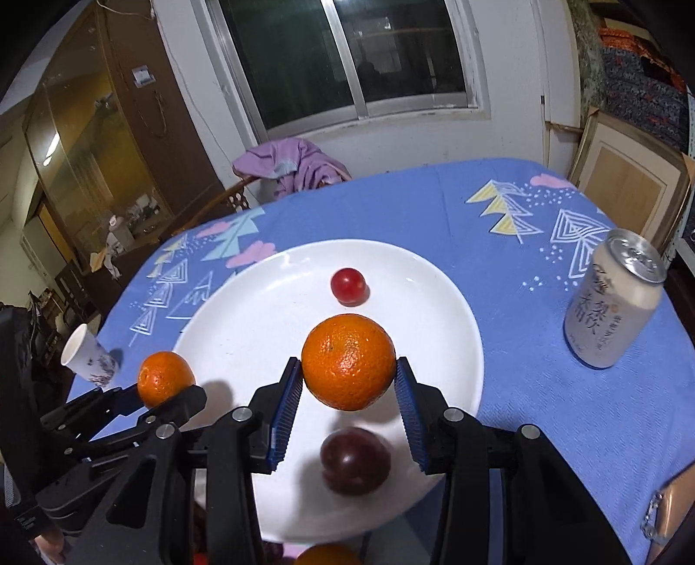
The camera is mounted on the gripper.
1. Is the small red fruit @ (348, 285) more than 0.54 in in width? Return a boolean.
True
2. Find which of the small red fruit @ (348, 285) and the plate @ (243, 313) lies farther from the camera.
The plate.
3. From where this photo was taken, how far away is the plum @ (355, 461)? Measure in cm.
11.3 cm.
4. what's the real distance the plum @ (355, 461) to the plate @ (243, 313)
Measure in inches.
7.6 in.
